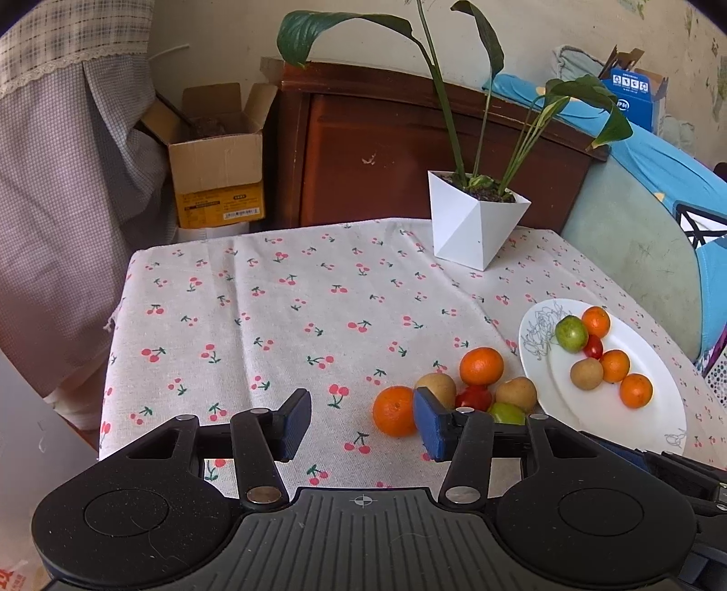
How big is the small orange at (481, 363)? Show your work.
Physical size ≈ 2.5 cm
Endpoints: (481, 347), (481, 385)
Apparent size = 385 - 347 = 38 px
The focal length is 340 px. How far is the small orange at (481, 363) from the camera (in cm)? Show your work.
Depth = focal length · physical size / apparent size = 340 · 2.5 / 38 = 22.4 cm
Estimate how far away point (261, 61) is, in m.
0.49
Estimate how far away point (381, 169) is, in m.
0.34
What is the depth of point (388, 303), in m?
0.29
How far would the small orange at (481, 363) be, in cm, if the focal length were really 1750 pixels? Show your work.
Depth = focal length · physical size / apparent size = 1750 · 2.5 / 38 = 115.1 cm
